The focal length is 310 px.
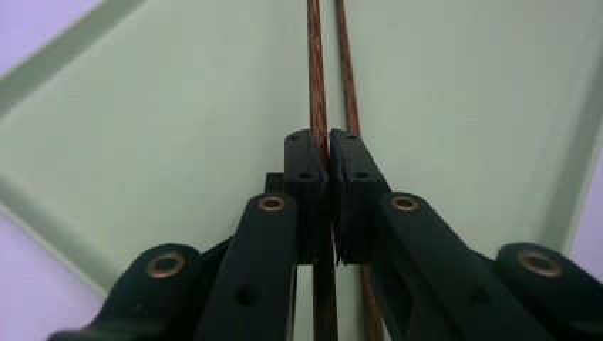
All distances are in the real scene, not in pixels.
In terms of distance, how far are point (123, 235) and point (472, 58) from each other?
0.21 metres

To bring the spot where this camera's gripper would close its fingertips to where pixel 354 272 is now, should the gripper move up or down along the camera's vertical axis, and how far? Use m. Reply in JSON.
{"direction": "down", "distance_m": 0.047}

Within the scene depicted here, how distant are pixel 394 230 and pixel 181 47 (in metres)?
0.17

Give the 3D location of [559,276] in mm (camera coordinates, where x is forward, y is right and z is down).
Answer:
(57, 48, 20)

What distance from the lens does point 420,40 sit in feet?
0.60

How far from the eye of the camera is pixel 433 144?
0.15 m

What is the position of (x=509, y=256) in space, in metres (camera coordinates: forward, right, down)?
(0.062, 0.042, 0.017)

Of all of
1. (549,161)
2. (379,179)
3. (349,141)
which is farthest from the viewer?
(549,161)

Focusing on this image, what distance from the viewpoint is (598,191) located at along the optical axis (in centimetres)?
14.4

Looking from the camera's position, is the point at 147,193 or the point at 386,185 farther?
the point at 147,193

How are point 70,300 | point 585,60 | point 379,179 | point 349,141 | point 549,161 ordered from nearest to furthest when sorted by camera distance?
1. point 379,179
2. point 349,141
3. point 70,300
4. point 549,161
5. point 585,60

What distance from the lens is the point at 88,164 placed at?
0.502ft

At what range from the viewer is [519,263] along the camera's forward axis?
0.06 meters

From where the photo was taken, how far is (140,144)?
0.516ft

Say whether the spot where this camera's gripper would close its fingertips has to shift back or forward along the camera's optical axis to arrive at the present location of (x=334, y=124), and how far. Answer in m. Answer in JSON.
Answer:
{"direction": "forward", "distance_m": 0.053}

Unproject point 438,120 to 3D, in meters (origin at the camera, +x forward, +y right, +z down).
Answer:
(0.161, 0.071, -0.027)

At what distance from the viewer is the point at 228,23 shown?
19.2 centimetres

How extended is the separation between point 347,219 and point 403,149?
0.267 feet

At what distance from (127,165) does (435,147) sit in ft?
0.51

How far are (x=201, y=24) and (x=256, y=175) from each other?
111 millimetres

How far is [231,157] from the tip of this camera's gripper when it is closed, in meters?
0.06

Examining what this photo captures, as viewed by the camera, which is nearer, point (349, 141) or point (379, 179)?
point (379, 179)

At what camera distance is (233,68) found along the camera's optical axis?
177mm

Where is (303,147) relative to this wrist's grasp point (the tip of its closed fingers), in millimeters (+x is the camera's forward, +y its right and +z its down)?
(-6, -4, -3)

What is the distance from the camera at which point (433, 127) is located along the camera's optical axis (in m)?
0.16

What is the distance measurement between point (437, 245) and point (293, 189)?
3.8cm

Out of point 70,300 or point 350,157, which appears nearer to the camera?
point 350,157
